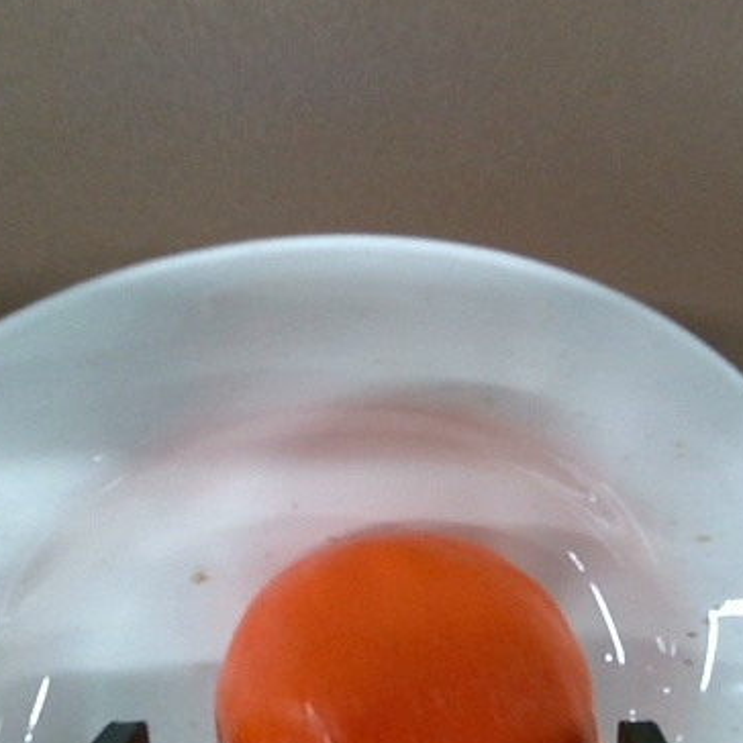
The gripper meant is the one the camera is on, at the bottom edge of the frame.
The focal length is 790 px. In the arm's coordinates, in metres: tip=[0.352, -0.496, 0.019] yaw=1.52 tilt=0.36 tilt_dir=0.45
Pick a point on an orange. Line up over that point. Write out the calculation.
Orange: pixel (409, 725)
Going straight down, the gripper lands at: (385, 738)
Error right in the image ≈ 0.002 m
Error up in the image ≈ 0.028 m
Image right, in the arm's axes = (cos(yaw), sin(yaw)) = (cos(1.52), sin(1.52)) = (0.051, 0.999)
Image up, in the arm's axes = (-sin(yaw), cos(yaw)) = (-0.999, 0.051)
Move = error right × image right + error up × image up = 0.002 × (0.051, 0.999) + 0.028 × (-0.999, 0.051) = (-0.028, 0.003) m
Goal = tip + move = (0.352, -0.496) + (-0.028, 0.003) = (0.324, -0.493) m
Distance to move = √((-0.028)² + 0.003²) = 0.028 m
Already lined up (within 0.02 m)? 0.028 ≥ 0.02, so no
